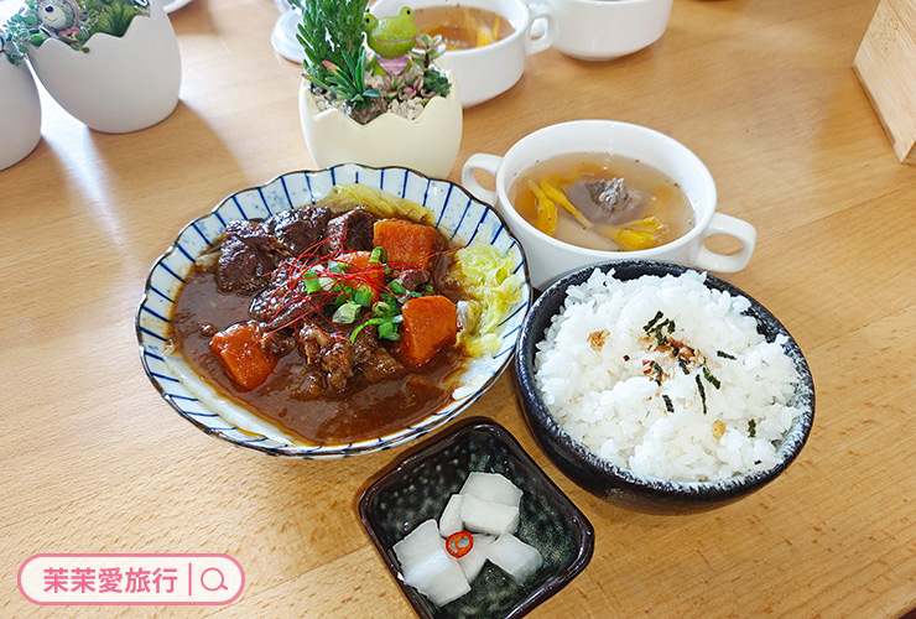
The egg shaped cup with cartoon at (389,126) sits 51.2 centimeters from the camera.
The distance between the lens and the white ceramic cup at (625,145) is 53.4 centimeters.
The egg shaped cup with cartoon at (389,126) and the point at (458,196) are 5.7 centimeters apart.
Of the pair the braised beef chunk at (245,256) and the point at (878,166), the one farther out is the point at (878,166).
In camera coordinates, the beef stew dish at (334,310) has a depth of 47.8 centimeters.
The estimated depth of the point at (458,196) from the camera is 50.8 centimeters.
The z-distance from the camera to the point at (555,209) is 51.0 centimeters.
